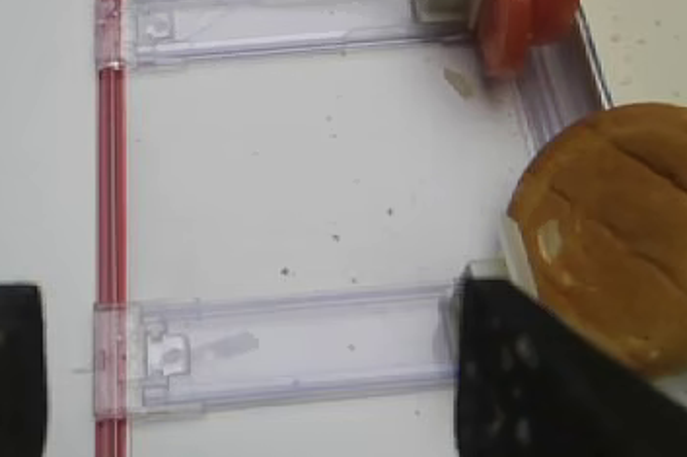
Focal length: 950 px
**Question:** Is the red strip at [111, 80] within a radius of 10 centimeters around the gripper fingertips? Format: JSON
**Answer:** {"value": false}

